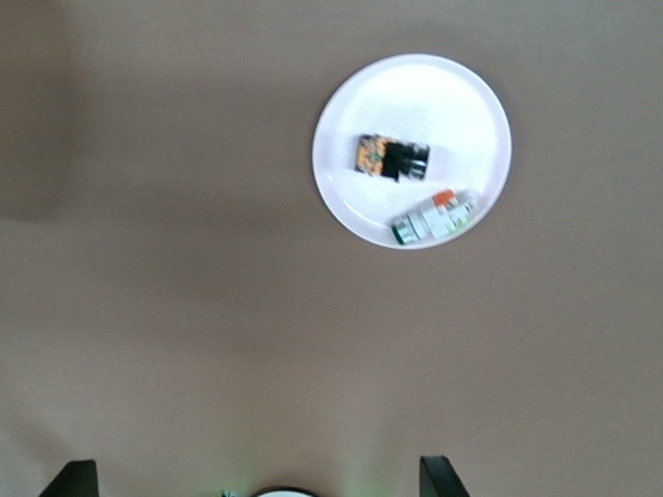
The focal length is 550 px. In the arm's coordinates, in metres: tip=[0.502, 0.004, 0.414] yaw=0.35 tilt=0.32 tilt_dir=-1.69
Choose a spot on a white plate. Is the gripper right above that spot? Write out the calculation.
White plate: pixel (411, 97)
Going straight down, the gripper lands at: (340, 169)
Offset right in the picture: about 0.065 m
Offset up in the picture: about 0.068 m
Picture right, in the arm's axes = (cos(yaw), sin(yaw)) = (cos(0.35), sin(0.35)) = (0.939, 0.343)
Picture up, in the arm's axes = (-sin(yaw), cos(yaw)) = (-0.343, 0.939)
Move = offset right * picture right + offset up * picture up = 0.065 * (0.939, 0.343) + 0.068 * (-0.343, 0.939) = (0.038, 0.086) m
New position = tip + move = (0.502, 0.004) + (0.038, 0.086) = (0.540, 0.090) m
Distance to move = sqrt(0.038^2 + 0.086^2) = 0.094 m
Lined up (within 0.02 m)? 0.094 >= 0.02, so no
